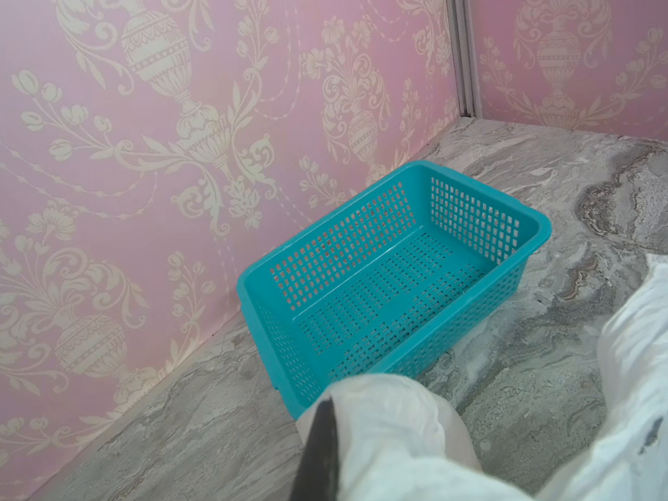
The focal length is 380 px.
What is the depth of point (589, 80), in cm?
73.7
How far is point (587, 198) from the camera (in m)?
0.594
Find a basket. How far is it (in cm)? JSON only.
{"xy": [371, 292], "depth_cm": 59.3}
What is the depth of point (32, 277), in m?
0.474
